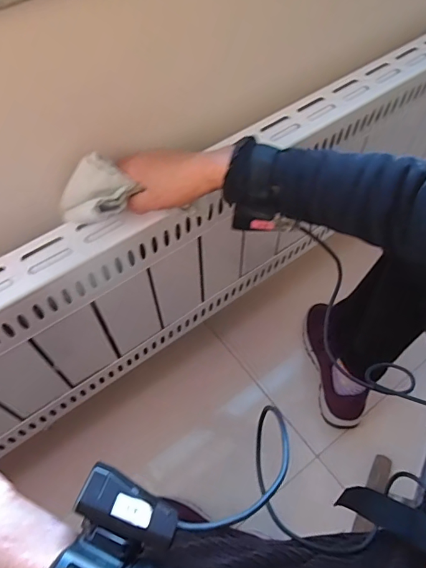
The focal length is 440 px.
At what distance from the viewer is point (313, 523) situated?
75.5 centimetres

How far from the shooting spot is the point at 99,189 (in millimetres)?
468

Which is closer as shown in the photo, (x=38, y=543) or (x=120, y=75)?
(x=38, y=543)

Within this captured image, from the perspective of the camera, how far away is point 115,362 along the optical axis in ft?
2.253

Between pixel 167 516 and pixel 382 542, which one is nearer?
pixel 167 516

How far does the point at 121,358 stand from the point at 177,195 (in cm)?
33.7

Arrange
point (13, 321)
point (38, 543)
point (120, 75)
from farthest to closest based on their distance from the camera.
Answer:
point (120, 75) > point (13, 321) > point (38, 543)

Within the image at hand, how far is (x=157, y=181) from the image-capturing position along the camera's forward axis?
0.455 m

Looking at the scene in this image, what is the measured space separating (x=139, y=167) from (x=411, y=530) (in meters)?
0.435

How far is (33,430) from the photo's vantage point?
662 millimetres

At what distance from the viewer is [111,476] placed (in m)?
0.300

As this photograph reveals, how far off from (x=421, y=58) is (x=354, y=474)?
0.691m

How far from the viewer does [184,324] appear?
749mm

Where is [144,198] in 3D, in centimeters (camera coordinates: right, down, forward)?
(-7.2, -8.9, 46.3)

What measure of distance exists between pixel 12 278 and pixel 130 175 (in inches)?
6.36

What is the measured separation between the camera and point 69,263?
473mm

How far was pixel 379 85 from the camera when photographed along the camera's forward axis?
2.032 feet

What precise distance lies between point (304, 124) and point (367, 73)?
151 millimetres

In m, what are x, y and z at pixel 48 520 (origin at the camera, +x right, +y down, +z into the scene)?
(-0.109, 0.157, 0.294)

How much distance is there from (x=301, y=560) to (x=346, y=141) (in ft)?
1.711

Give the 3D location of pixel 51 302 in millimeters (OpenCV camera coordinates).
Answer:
(-176, 20, 484)

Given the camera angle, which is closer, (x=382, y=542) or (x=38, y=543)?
(x=38, y=543)

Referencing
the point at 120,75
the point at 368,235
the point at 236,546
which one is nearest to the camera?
the point at 236,546
